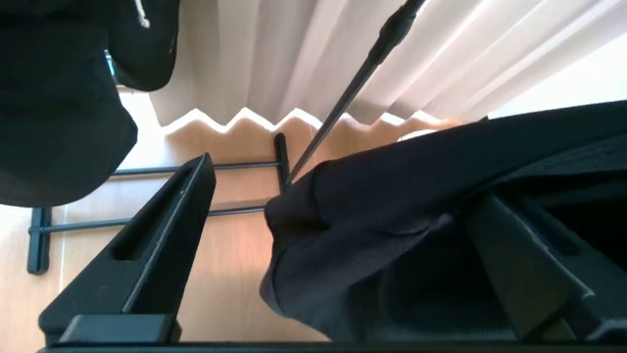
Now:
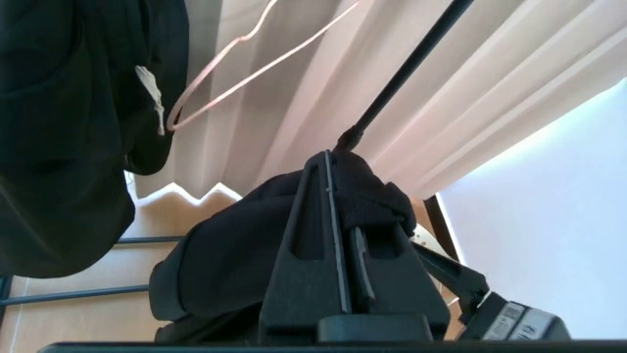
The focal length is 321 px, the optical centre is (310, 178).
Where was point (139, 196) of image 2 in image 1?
[162, 124]
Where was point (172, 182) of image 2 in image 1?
[195, 109]
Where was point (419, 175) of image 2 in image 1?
[471, 92]
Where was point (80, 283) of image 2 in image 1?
[116, 212]
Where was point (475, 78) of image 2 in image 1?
out of view
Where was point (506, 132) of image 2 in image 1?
[594, 30]
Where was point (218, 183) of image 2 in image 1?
[243, 110]
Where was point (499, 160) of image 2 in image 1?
[575, 69]
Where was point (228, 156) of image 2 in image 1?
[251, 75]
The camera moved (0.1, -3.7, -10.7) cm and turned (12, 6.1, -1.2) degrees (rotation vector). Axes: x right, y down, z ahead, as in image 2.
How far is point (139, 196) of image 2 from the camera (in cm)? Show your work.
Same point in image 1: (162, 124)
Lens distortion: small
With the camera's turn undone = (162, 124) rotated by (-12, -6.1, 1.2) degrees = (121, 187)
Disparity in x = 121 - 139 = -18 px
Pixels from centre = 121 - 310 = -189 px
Depth = (focal length * move right - pixels from centre * move ahead) / disparity = (321 * 0.1 - (-189) * (-10.7)) / (-18) = (32.1 - 2022.3) / (-18) = -1990.2 / (-18) = 110.6 cm
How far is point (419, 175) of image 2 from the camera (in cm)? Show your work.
Same point in image 1: (471, 92)
Lens distortion: small
With the camera's turn undone = (471, 92) rotated by (-12, -6.1, 1.2) degrees = (427, 166)
Disparity in y = 166 - 175 = -9 px, too small to triangulate
Depth: about 146.5 cm
